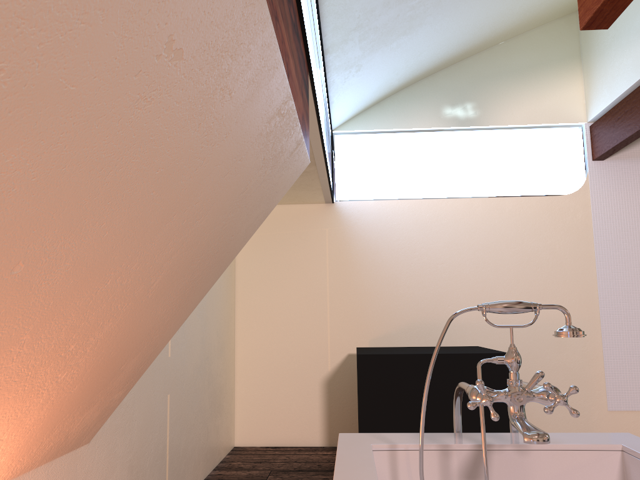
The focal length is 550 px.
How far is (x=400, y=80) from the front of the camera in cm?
439

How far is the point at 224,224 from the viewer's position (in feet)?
5.40

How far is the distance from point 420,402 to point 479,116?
2.52 meters

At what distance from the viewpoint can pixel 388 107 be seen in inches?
181

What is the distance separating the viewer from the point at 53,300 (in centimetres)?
105

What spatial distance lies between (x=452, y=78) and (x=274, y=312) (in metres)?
2.43

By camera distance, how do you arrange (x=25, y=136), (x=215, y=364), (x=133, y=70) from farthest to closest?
(x=215, y=364)
(x=133, y=70)
(x=25, y=136)

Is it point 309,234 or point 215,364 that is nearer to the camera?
point 215,364

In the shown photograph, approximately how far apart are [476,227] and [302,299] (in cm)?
149

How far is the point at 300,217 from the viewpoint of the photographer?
14.7 ft

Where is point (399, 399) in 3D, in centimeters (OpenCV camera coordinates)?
(46, 79, 320)

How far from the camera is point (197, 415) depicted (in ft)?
10.9

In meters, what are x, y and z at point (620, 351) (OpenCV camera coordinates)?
(2.28, 0.68, 4.21)

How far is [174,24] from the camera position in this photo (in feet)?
2.72

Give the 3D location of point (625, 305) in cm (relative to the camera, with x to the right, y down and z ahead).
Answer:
(234, 33, 425)

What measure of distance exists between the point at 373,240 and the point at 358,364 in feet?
4.71

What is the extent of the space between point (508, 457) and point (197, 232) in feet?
3.27

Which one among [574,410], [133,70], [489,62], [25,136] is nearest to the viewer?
[25,136]

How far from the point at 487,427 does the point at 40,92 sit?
3.02m

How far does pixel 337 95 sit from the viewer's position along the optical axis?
3967 mm

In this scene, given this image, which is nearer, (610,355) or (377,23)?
(377,23)

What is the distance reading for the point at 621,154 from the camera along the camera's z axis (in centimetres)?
441
